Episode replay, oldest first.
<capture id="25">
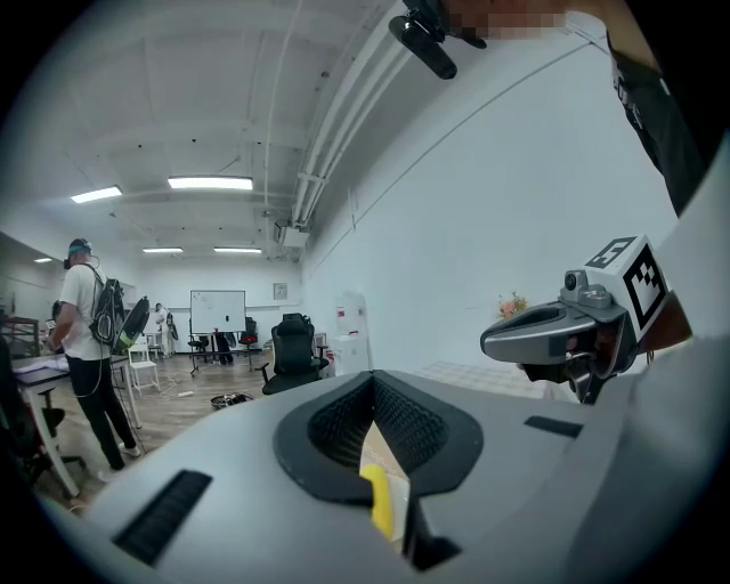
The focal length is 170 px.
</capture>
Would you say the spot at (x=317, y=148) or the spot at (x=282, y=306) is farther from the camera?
The spot at (x=282, y=306)
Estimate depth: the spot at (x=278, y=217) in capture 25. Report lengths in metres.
3.56 m
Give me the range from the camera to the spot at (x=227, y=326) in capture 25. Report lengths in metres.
3.07 m
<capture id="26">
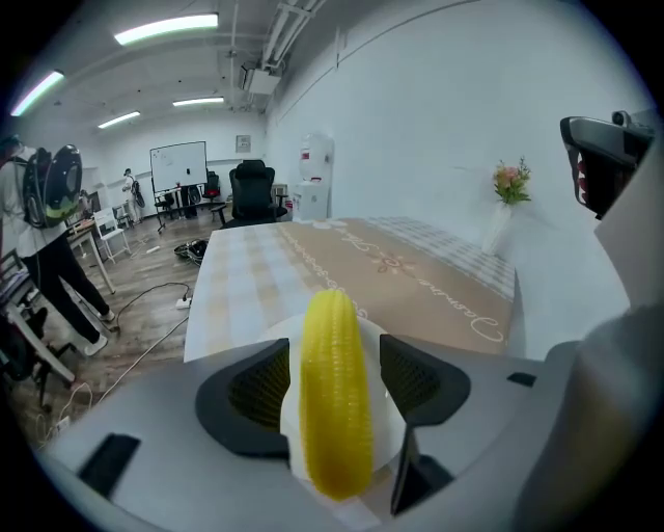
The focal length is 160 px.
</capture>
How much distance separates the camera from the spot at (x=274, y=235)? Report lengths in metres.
0.40 m
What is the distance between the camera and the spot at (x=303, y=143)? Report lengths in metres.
1.24 m
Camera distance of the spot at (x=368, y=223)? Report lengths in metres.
0.59 m
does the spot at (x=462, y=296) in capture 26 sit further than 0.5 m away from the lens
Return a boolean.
False
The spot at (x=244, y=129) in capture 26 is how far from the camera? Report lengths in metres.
3.54 m
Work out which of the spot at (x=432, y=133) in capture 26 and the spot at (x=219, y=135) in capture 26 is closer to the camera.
The spot at (x=432, y=133) in capture 26
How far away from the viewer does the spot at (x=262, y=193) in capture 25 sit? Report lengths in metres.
2.64 m
